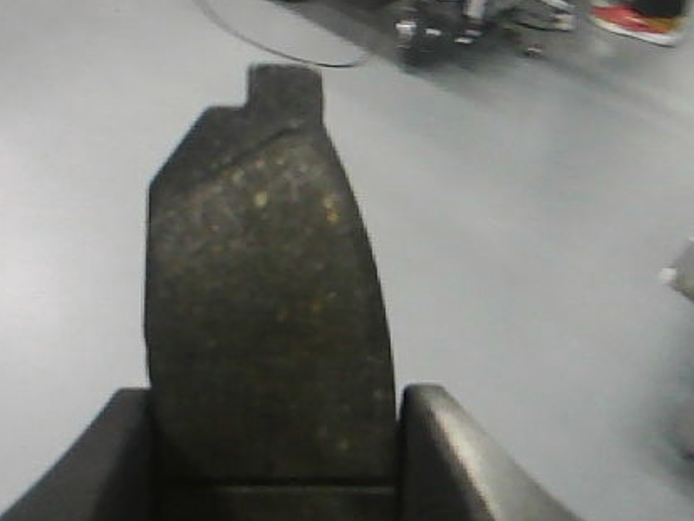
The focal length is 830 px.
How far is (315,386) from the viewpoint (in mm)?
123

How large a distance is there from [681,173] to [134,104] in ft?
4.584

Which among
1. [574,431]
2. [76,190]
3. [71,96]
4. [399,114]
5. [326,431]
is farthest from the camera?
[399,114]

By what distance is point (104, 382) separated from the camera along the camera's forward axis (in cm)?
139.1

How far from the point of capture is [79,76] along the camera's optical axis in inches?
83.05

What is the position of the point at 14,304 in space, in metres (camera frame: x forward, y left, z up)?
(1.493, 0.616, -0.081)

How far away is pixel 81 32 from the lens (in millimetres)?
2292

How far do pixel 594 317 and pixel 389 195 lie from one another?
0.521 metres

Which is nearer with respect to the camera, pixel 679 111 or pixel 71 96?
pixel 71 96

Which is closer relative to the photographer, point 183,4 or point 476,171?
point 476,171

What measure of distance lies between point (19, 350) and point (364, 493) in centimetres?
142.8

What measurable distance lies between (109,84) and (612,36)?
1644 millimetres

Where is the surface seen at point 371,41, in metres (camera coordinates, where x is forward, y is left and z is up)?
(2.511, -0.073, 0.669)

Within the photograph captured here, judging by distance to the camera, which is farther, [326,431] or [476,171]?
[476,171]

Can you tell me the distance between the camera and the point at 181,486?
0.120m

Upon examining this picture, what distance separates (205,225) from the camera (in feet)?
0.464

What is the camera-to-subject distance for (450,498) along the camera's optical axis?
95mm

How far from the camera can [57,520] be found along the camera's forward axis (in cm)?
8.0

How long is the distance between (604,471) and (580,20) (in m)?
1.826

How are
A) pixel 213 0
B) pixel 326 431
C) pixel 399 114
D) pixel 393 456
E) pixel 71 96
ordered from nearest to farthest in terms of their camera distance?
pixel 326 431
pixel 393 456
pixel 71 96
pixel 399 114
pixel 213 0

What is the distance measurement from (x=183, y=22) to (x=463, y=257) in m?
1.198

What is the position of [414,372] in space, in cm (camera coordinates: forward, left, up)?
(152.8, -12.2, -20.5)

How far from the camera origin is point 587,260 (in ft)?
6.070
